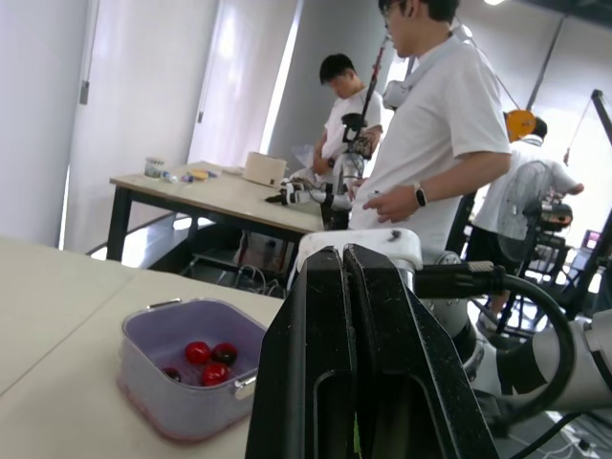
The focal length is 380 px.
### Give me the depth of the point at column 467, row 179.
a: 443 millimeters
b: 1669 millimeters
c: 3240 millimeters
d: 860 millimeters
d

### How far is the point at column 123, row 334 from where the picture was taken?
a: 368 millimeters
b: 676 millimeters
c: 200 millimeters
a

### Which would the camera see as farther away: the point at column 276, row 334 or the point at column 397, row 98?
a: the point at column 397, row 98
b: the point at column 276, row 334
a

### Please report the distance between the lens and the point at column 469, row 76.
a: 868 millimeters
b: 549 millimeters
a

### nearer the camera? the point at column 522, row 359 or the point at column 416, row 196
a: the point at column 416, row 196
b: the point at column 522, row 359
b

